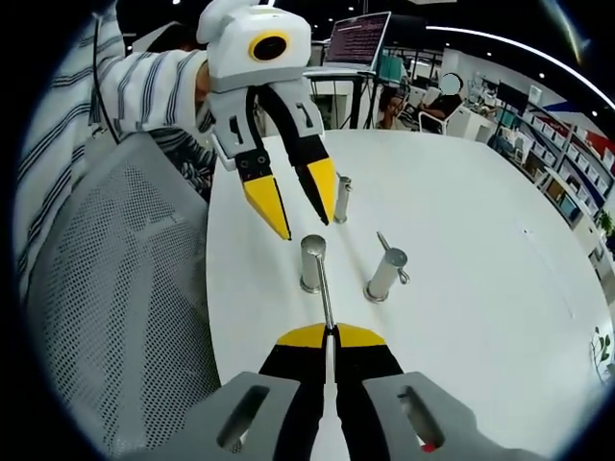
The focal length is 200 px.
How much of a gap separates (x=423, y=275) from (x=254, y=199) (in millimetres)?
199

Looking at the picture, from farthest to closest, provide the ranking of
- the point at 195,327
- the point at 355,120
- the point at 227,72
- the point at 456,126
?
the point at 456,126 > the point at 355,120 > the point at 195,327 > the point at 227,72

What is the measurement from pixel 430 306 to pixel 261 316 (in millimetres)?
175

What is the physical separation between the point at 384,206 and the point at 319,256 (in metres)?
0.182

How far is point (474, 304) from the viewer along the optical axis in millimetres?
185

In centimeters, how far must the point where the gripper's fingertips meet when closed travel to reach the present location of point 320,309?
6.1

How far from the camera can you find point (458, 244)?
24.9 centimetres

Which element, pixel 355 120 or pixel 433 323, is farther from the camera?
pixel 355 120

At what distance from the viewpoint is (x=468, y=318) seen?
0.174 metres

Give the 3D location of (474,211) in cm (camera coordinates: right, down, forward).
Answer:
(29.2, -4.4, 30.6)

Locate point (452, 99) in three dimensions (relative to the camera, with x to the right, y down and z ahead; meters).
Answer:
(1.364, -1.408, 1.429)

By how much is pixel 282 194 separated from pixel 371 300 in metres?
0.199

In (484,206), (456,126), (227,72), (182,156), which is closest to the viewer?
(227,72)

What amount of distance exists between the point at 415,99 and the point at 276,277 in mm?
4038

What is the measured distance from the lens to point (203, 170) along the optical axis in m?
0.713

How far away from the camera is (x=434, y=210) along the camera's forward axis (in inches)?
11.65

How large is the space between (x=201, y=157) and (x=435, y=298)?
2.914ft

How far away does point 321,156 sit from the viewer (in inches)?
5.72

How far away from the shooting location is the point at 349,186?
22.0 cm

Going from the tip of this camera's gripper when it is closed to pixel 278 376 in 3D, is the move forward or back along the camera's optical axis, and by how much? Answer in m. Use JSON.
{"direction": "back", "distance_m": 0.068}

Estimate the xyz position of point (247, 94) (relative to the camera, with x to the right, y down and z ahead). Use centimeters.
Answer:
(-5.8, -11.1, 12.5)

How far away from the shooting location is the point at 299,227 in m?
0.256

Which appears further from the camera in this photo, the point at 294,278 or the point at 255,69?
the point at 294,278

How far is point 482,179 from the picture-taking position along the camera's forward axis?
0.413m

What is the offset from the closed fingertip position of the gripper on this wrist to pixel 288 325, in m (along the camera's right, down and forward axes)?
(-0.033, 0.021, 0.047)

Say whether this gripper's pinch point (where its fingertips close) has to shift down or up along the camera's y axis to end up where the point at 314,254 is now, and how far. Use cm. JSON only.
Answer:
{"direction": "up", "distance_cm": 4.7}

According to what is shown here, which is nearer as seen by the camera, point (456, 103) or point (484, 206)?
point (484, 206)
